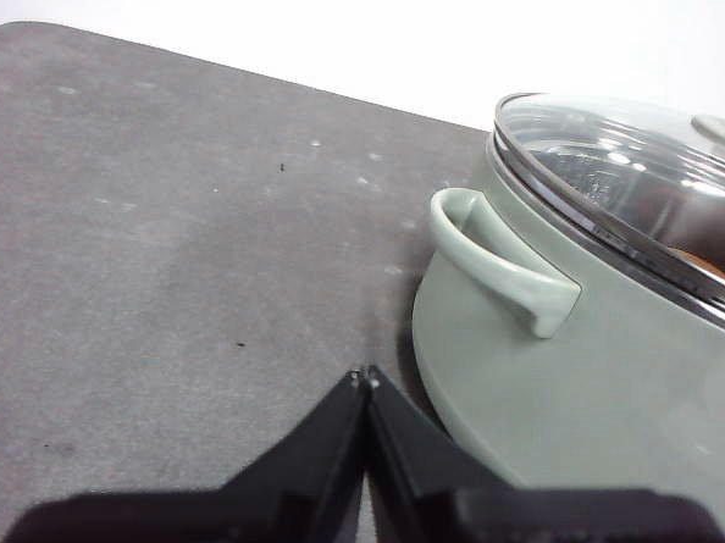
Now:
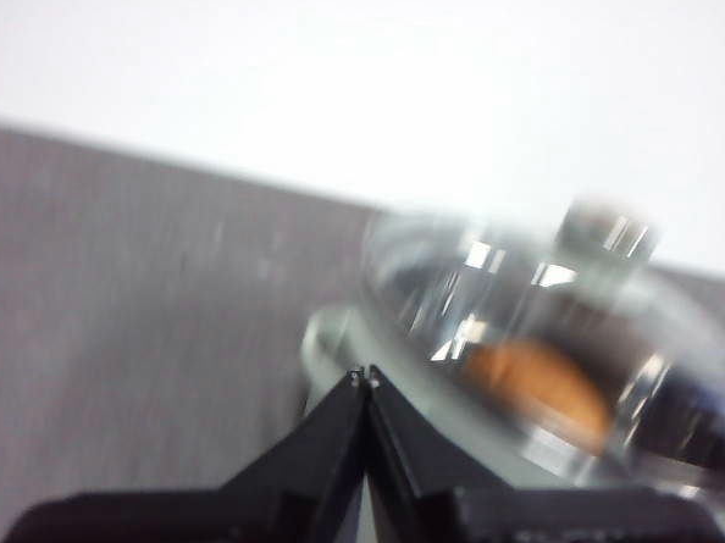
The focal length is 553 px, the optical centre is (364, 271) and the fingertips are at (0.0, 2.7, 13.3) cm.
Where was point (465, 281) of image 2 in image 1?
[606, 176]
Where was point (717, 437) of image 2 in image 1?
out of view
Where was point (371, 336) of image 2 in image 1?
[504, 216]
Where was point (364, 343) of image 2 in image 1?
[496, 221]
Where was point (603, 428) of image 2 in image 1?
out of view
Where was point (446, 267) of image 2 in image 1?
[583, 158]
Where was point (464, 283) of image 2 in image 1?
[605, 178]
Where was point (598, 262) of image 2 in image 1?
out of view
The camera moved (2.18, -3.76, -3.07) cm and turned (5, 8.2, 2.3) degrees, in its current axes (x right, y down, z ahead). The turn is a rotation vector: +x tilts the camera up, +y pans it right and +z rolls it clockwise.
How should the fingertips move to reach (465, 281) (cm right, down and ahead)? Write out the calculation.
In image 1: (606, 176)
Lens distortion: small
Corrected for the turn = (606, 176) rotated by (-5, -8.2, -2.3) degrees = (512, 221)
Shift in y = 221 - 281 = -60 px
Pixels from centre = 221 - 271 = -50 px
Depth = (focal length * move down - pixels from centre * move ahead) / shift = (553 * (-3.76) - (-50) * (-3.07)) / (-60) = (-2079.28 - 153.5) / (-60) = -2232.78 / (-60) = 37.2 cm
Right of the camera = (x - centre x) * depth / focal length = (465 - 364) * 37.2 / 553 = 6.8 cm
Down from the camera = (y - centre y) * depth / focal length = (281 - 271) * 37.2 / 553 = 0.7 cm
From the fingertips = (right, down, depth) - fingertips = (6.8, 0.7, 37.2) - (0.0, 2.7, 13.3) = (6.8, -2.0, 23.9) cm
Between the fingers? no
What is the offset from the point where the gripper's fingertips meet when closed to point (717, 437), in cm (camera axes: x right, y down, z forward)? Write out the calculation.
In image 1: out of view, so can't triangulate
Estimated depth: about 28.7 cm
Right of the camera = (x - centre x) * depth / focal length = (717 - 364) * 28.7 / 553 = 18.3 cm
Down from the camera = (y - centre y) * depth / focal length = (437 - 271) * 28.7 / 553 = 8.6 cm
From the fingertips = (right, down, depth) - fingertips = (18.3, 8.6, 28.7) - (0.0, 2.7, 13.3) = (18.3, 5.9, 15.4) cm
Between the fingers? no
